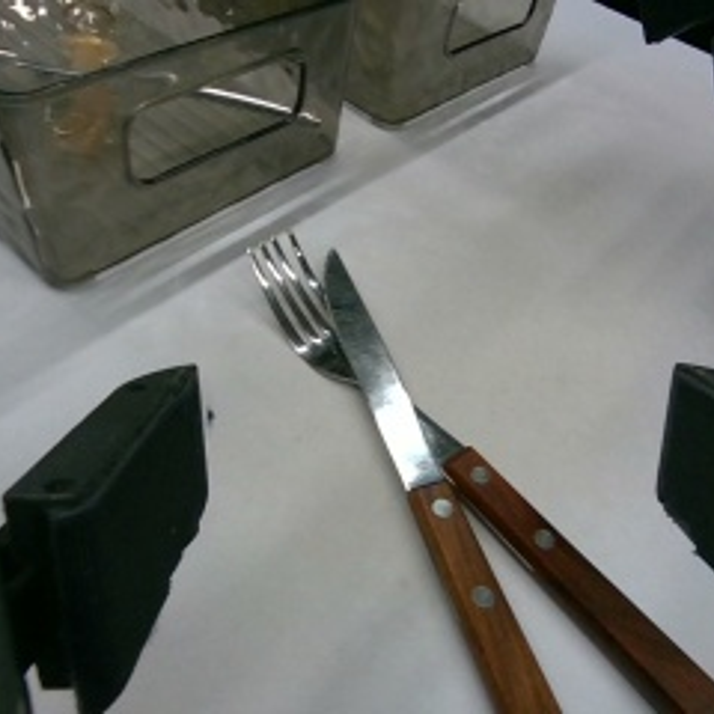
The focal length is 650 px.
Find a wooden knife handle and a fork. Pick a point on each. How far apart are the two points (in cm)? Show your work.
Wooden knife handle: pixel (507, 664), depth: about 16.6 cm
Fork: pixel (679, 685), depth: about 16.9 cm
Offset across the image: about 4.7 cm
Depth offset = 16.9 - 16.6 = 0.3 cm
Distance = sqrt(offset across the image^2 + depth offset^2) = sqrt(4.7^2 + 0.3^2) = 4.7 cm
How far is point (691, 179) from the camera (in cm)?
35.5
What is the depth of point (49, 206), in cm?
20.5
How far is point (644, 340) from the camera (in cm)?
26.7
